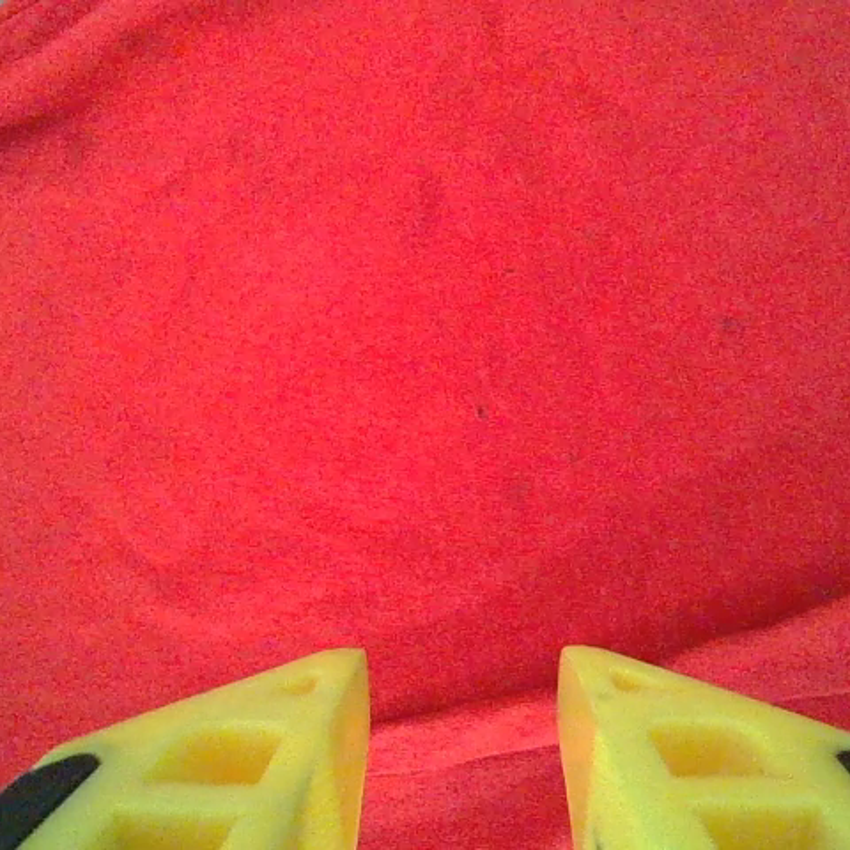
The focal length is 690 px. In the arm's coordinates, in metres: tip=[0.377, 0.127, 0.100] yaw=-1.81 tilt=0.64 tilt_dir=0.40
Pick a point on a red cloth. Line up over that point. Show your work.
Red cloth: pixel (459, 340)
Spot straight below the gripper: (598, 580)
Gap right in the image ≈ -0.035 m
Gap up in the image ≈ 0.060 m
Image right, in the arm's axes = (cos(yaw), sin(yaw)) = (cos(-1.81), sin(-1.81)) = (-0.237, -0.972)
Image up, in the arm's axes = (-sin(yaw), cos(yaw)) = (0.972, -0.237)
Move = gap right × image right + gap up × image up = -0.035 × (-0.237, -0.972) + 0.060 × (0.972, -0.237) = (0.067, 0.020) m
New position = tip + move = (0.377, 0.127) + (0.067, 0.020) = (0.444, 0.147) m
Length of the move = √(0.067² + 0.020²) = 0.070 m
Lined up before moving (within 0.02 m)? 0.070 ≥ 0.02, so no
